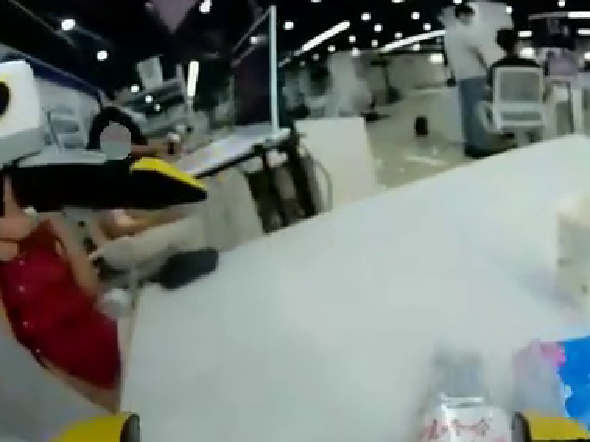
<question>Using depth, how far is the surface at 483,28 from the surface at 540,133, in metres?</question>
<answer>It comes to 1.34 meters.</answer>
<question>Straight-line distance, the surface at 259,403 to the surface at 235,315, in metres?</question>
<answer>roughly 0.13 meters</answer>
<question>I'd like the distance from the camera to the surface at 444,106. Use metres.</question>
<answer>The surface at 444,106 sits about 4.04 meters away.</answer>
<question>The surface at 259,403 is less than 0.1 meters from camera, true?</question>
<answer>No</answer>
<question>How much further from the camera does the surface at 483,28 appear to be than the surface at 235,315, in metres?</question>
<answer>Close to 2.22 meters.</answer>
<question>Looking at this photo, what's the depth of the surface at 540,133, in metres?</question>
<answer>Estimated at 2.11 meters.</answer>
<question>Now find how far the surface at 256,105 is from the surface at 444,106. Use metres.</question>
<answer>About 4.21 meters apart.</answer>
